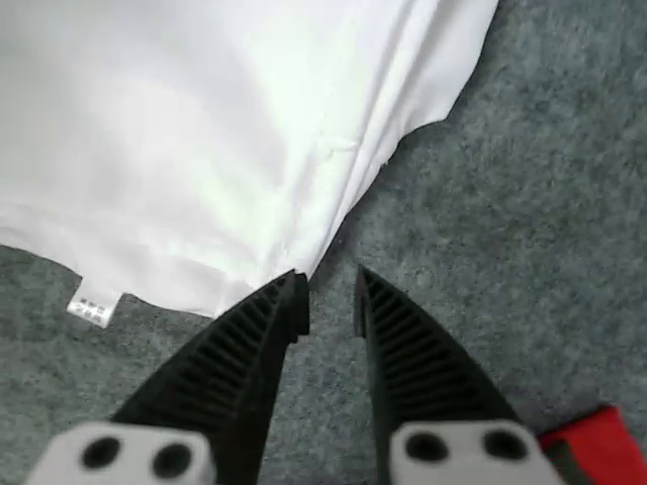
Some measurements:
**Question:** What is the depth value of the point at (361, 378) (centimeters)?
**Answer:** About 19.4 cm.

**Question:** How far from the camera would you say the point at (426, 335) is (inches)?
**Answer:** I'd say 4.1 in.

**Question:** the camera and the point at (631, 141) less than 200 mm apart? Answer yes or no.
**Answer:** Yes

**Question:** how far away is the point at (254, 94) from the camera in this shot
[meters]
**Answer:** 0.152 m from the camera.

